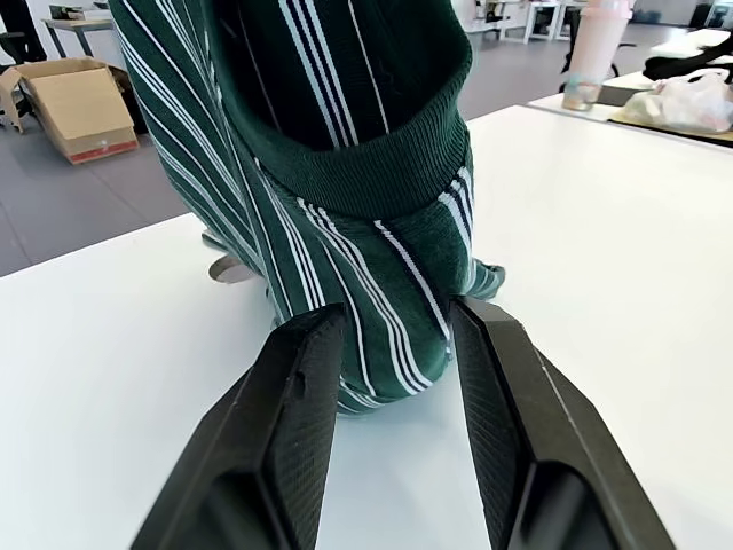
Question: please estimate depth for point (259, 356)
Answer: 7.0 cm.

Question: What depth would a depth sensor at the camera report for point (450, 213)?
Answer: 10.2 cm.

Question: Depth of point (606, 117) from the viewer?
Answer: 66.9 cm.

Question: Depth estimate for point (373, 361), please.
Answer: 14.2 cm.

Question: Point (436, 229) vs point (170, 37): is the first one farther from the camera?
Answer: No.

